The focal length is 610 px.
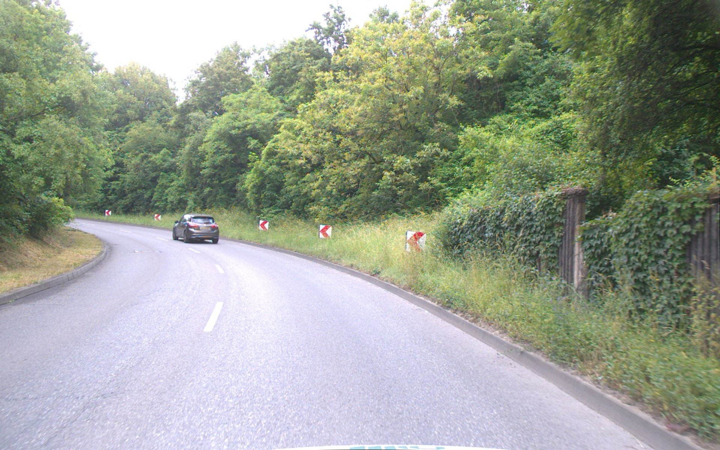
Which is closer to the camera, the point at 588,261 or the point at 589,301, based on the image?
the point at 589,301

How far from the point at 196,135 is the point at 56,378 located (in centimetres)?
4505

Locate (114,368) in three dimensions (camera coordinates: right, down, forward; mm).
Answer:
(-2615, 1465, 6311)

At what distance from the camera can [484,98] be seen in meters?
25.4

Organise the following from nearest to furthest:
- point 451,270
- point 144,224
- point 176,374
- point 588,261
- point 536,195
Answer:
1. point 176,374
2. point 588,261
3. point 536,195
4. point 451,270
5. point 144,224

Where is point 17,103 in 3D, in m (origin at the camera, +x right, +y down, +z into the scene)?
(-7.78, -2.51, 13.53)

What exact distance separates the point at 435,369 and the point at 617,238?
112 inches

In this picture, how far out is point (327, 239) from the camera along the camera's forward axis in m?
21.3

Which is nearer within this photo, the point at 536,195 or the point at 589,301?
the point at 589,301

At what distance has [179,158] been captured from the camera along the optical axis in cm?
5441

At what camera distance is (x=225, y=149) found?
44.9 m

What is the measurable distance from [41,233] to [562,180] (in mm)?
17488

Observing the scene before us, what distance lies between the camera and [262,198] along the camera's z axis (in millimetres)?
40149

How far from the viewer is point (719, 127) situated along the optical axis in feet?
31.2

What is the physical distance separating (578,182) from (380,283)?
5.82 m

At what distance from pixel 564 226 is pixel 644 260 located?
2.27 m

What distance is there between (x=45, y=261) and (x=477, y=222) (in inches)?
503

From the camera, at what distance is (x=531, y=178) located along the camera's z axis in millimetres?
11227

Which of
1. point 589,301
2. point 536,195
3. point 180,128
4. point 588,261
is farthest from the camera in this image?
point 180,128

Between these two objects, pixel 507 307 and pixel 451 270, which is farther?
pixel 451 270

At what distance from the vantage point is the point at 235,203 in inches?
1874

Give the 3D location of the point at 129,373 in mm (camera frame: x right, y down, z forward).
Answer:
(-2400, 1475, 6147)

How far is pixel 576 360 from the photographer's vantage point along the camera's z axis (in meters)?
5.92
